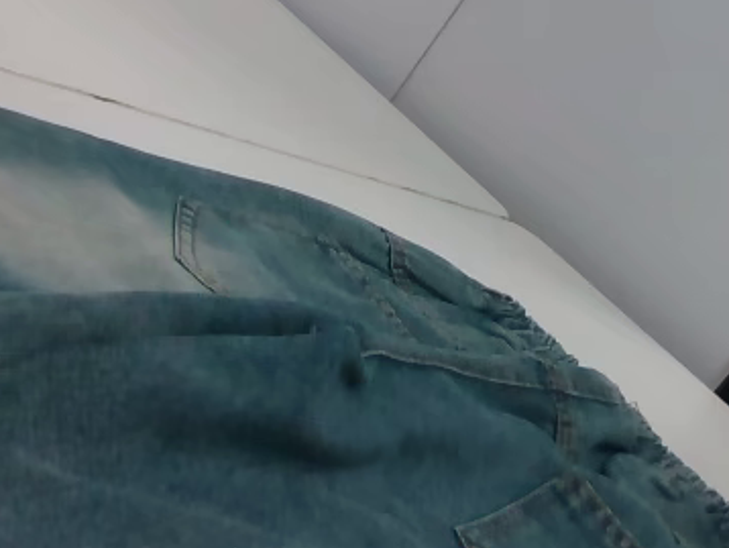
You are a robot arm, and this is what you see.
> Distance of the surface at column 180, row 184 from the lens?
Approx. 22 in.
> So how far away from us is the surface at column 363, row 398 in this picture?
Approx. 17 in.
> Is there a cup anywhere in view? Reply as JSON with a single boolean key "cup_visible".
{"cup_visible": false}
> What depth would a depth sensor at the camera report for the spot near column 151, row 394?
Approx. 14 in.
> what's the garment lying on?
a white surface
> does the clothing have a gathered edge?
yes, it does
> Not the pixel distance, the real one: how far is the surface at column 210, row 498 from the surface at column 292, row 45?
Approx. 28 in.
